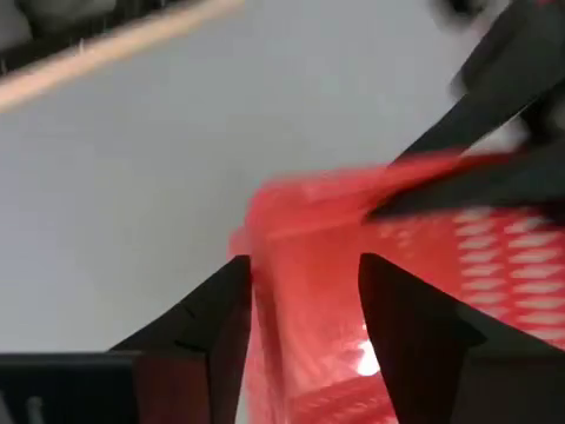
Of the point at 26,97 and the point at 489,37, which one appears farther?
the point at 26,97

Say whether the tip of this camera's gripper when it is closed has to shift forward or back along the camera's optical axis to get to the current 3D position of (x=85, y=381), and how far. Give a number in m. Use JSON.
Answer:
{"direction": "back", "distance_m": 0.075}

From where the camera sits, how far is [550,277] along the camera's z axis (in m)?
0.164

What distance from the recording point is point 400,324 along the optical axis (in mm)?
83

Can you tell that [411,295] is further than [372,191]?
No

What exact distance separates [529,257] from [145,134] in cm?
21.3

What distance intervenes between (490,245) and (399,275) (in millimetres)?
101

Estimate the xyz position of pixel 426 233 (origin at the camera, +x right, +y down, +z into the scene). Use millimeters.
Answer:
(63, 9, 168)

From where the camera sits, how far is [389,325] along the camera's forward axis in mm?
88

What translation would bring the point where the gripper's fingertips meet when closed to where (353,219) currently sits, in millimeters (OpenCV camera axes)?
(18, -15, 45)

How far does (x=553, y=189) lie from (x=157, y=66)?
0.229m

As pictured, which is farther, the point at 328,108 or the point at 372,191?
the point at 328,108

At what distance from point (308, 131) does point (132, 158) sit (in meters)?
0.118

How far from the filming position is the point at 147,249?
0.709ft

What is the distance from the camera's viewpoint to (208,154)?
244mm

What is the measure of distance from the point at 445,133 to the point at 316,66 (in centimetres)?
17.6

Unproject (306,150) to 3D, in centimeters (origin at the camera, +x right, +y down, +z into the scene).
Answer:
(1.7, -4.2, 26.6)

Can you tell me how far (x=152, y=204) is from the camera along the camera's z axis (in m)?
0.225

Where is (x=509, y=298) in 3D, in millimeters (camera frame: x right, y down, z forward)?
(99, 38, 168)

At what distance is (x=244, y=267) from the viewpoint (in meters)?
0.094

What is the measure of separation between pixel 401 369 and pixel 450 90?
0.988 feet

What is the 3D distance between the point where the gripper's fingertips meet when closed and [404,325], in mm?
33

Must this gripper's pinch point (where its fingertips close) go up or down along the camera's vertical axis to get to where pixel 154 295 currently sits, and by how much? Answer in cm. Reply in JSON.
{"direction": "down", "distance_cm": 2.7}

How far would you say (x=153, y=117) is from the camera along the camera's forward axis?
0.788ft

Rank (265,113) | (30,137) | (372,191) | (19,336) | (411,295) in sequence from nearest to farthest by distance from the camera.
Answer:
(411,295) → (372,191) → (19,336) → (30,137) → (265,113)

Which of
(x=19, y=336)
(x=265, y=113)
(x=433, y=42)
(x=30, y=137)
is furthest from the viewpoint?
(x=433, y=42)

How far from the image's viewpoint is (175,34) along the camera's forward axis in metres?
0.262
